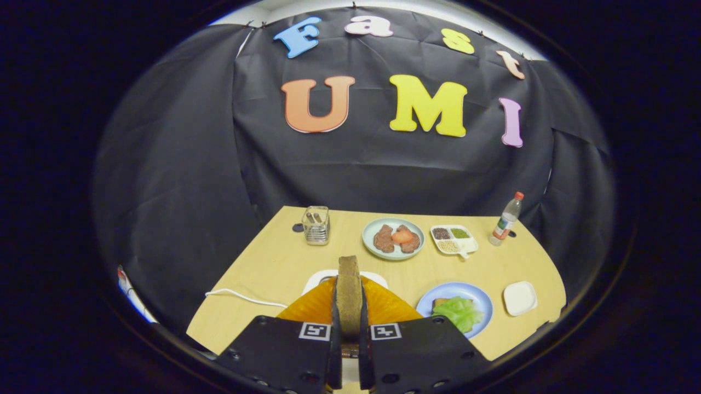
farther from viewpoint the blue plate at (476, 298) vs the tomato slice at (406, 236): tomato slice
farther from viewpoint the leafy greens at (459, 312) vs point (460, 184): point (460, 184)
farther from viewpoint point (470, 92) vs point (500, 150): point (500, 150)
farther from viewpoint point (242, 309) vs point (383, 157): point (383, 157)
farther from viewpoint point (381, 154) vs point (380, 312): point (381, 154)
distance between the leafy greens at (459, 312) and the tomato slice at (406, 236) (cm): 32
